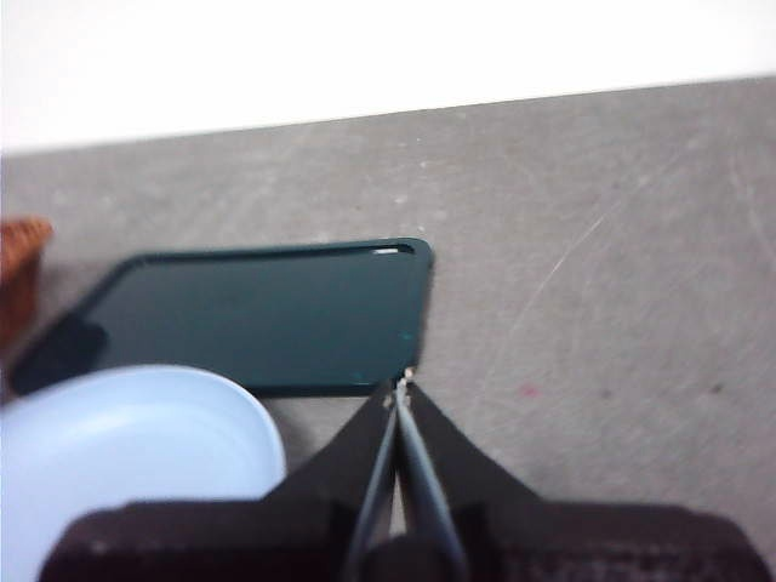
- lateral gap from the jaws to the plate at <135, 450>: 5.6 in left
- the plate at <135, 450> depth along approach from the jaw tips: 5.5 in
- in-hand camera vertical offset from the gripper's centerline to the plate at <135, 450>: 4.5 in down
